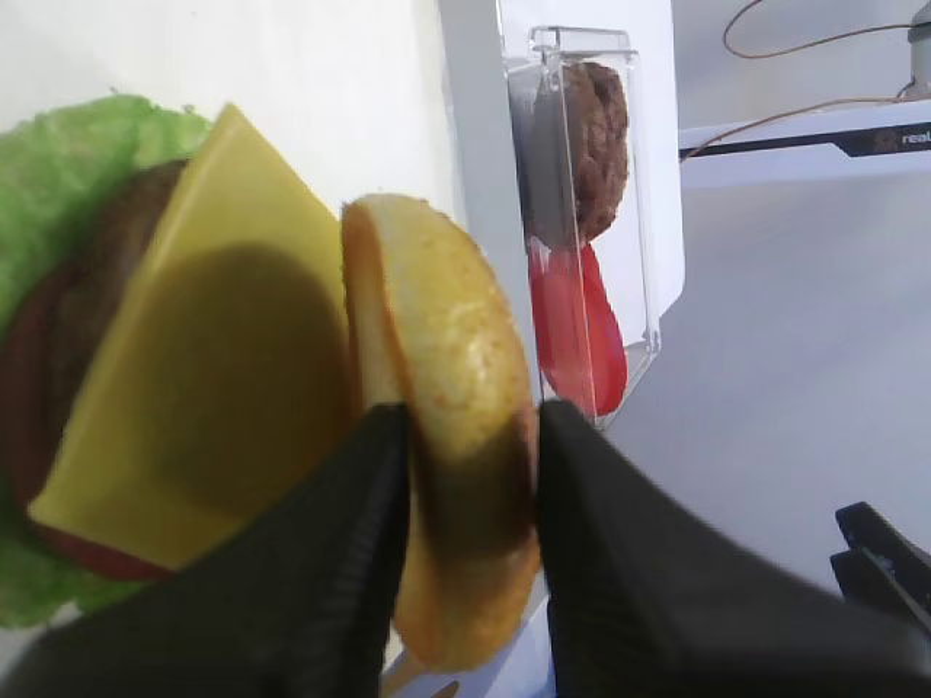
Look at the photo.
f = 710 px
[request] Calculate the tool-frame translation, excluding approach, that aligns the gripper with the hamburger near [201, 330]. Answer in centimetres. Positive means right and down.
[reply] -4.9, -2.0
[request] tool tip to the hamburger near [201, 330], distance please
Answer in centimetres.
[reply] 5.6
